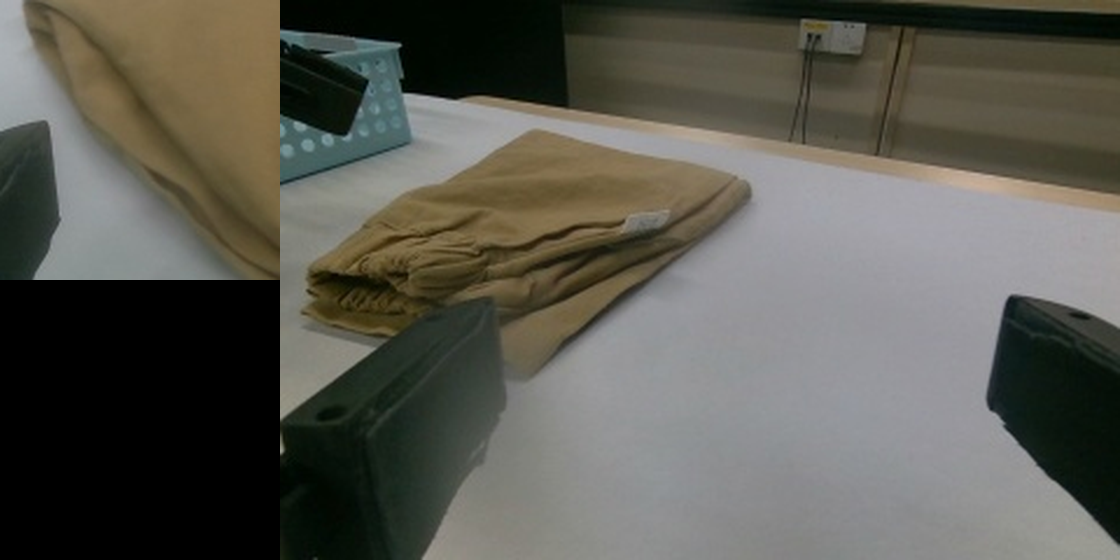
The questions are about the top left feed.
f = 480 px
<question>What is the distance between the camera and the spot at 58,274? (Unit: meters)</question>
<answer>0.166 meters</answer>
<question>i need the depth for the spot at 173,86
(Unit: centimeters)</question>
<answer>17.3 centimeters</answer>
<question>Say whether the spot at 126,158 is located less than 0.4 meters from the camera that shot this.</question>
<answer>Yes</answer>
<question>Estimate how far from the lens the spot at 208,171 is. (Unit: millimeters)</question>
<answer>161 millimeters</answer>
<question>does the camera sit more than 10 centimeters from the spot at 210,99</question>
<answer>Yes</answer>
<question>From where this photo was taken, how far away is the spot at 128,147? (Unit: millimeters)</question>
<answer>176 millimeters</answer>
